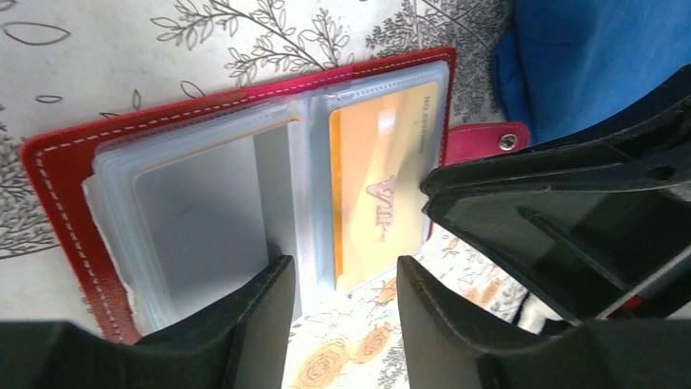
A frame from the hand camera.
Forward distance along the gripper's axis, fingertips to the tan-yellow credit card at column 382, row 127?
around 40 mm
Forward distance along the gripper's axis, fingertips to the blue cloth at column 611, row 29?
around 120 mm
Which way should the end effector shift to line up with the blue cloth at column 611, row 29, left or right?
right
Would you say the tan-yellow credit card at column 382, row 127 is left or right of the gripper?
right
